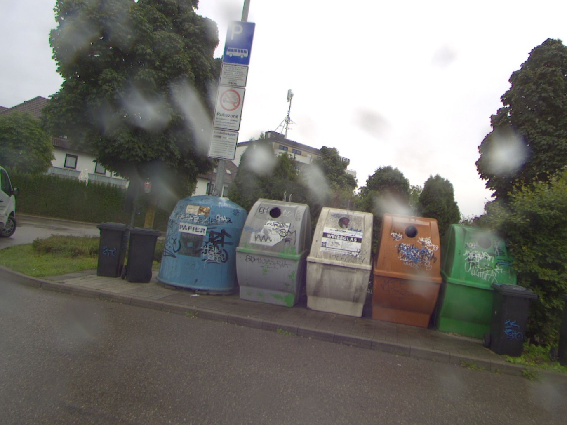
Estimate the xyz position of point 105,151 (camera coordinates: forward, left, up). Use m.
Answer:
(10.18, 4.14, 1.36)

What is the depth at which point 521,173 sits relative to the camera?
9.36m

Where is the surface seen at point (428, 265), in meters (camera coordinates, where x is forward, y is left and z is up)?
(5.91, -2.19, -0.77)

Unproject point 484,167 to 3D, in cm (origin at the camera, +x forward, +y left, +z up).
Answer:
(1058, -547, 118)

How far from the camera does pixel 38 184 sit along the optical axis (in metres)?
31.2

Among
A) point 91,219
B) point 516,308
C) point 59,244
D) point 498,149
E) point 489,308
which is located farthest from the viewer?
point 91,219

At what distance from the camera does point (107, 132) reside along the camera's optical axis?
10285 mm

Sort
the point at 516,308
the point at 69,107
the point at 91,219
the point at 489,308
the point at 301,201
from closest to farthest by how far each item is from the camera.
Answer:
the point at 516,308 < the point at 489,308 < the point at 301,201 < the point at 69,107 < the point at 91,219

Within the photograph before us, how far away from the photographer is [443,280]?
5.86m

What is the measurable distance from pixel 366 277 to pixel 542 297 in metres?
2.75

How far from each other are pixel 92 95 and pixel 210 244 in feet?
17.1

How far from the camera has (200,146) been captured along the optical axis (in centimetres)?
1110

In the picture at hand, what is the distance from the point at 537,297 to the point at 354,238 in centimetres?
276

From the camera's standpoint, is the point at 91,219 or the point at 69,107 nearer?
the point at 69,107

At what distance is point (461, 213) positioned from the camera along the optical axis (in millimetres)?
8003

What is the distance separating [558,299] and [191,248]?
18.9ft

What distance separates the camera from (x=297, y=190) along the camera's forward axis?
8.55m

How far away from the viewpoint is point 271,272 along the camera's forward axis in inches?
256

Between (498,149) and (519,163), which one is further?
(498,149)

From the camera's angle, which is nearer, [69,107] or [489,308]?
[489,308]

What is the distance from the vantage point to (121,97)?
9.37 m

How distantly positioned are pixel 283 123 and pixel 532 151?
5.94 meters

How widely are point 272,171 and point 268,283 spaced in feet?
9.97
